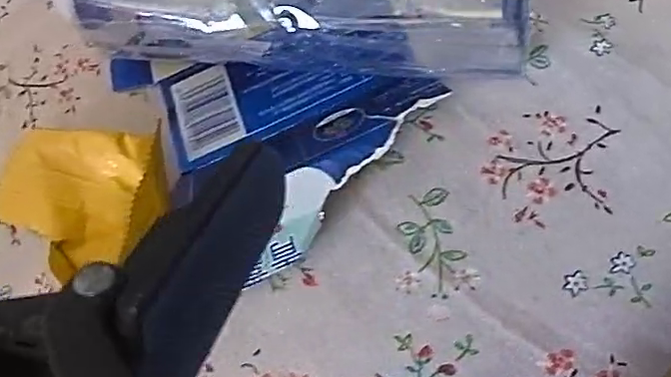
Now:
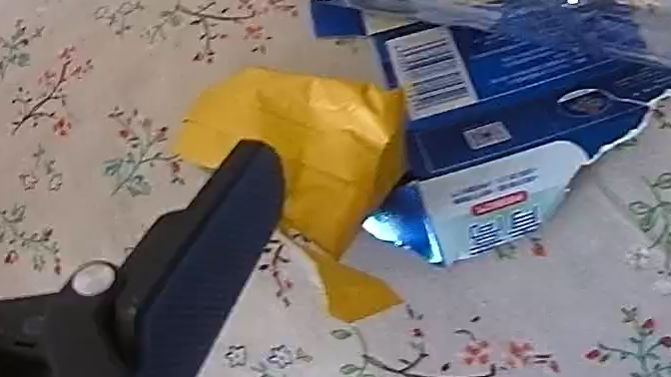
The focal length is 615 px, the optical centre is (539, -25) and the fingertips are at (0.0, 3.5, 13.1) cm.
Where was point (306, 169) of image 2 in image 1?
[88, 218]
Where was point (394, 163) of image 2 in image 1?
[149, 205]
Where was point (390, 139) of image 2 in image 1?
[141, 182]
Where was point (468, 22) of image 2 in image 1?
[240, 57]
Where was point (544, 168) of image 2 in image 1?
[293, 196]
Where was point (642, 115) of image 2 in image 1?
[390, 130]
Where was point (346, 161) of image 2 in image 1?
[116, 207]
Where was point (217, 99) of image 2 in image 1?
[14, 163]
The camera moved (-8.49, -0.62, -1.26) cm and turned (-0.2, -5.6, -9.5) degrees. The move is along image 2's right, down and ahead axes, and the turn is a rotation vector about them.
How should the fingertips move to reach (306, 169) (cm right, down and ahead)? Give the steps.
In image 1: (88, 218)
Lens distortion: too large to triangulate
Depth: about 20.8 cm
Right of the camera: about -8.6 cm
Down from the camera: about 7.2 cm
Offset = (right, down, depth) - fingertips = (-8.6, 7.2, 20.8) - (0.0, 3.5, 13.1) = (-8.6, 3.7, 7.7) cm
Between the fingers? no
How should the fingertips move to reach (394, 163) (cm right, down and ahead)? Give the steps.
In image 1: (149, 205)
Lens distortion: too large to triangulate
Depth: about 21.1 cm
Right of the camera: about -5.2 cm
Down from the camera: about 6.8 cm
Offset = (right, down, depth) - fingertips = (-5.2, 6.8, 21.1) - (0.0, 3.5, 13.1) = (-5.2, 3.3, 8.0) cm
Between the fingers? no
